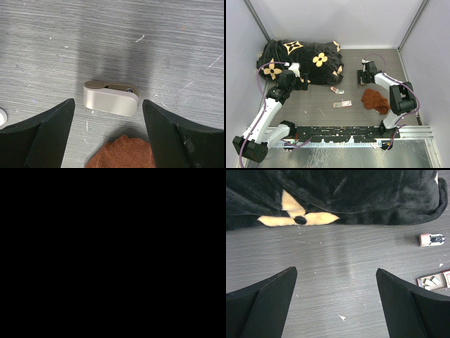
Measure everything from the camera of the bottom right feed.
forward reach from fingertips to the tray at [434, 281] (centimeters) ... 8.2
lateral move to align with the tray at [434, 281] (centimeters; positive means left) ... -24.1
